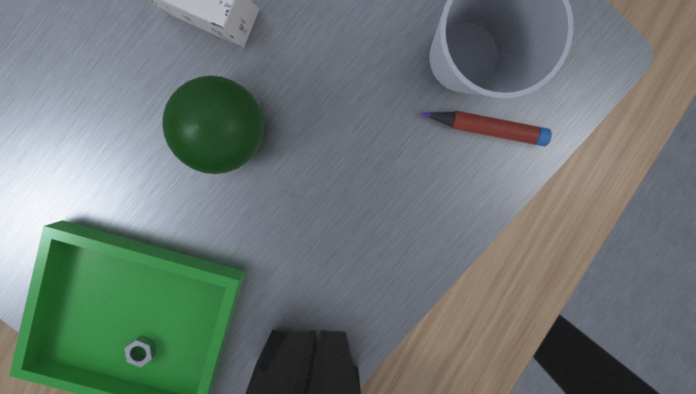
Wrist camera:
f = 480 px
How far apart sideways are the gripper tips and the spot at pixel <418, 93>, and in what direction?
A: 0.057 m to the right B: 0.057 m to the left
A

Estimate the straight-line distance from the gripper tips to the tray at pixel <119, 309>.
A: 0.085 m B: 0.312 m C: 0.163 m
B

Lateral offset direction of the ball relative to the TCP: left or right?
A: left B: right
A

